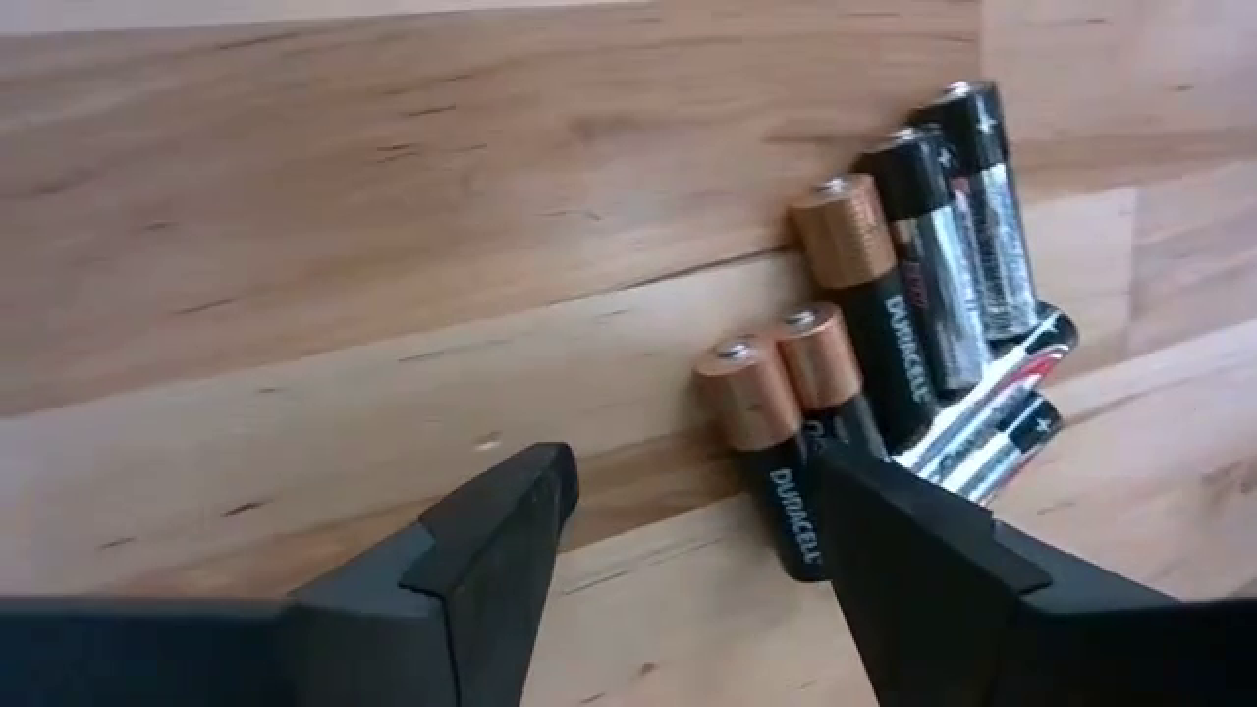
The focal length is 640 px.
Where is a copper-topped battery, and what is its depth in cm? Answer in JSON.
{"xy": [739, 370], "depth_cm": 9.4}
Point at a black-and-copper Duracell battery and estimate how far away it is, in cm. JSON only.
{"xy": [839, 222], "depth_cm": 9.6}
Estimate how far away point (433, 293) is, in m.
0.09
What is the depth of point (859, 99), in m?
0.10
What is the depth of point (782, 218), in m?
0.10
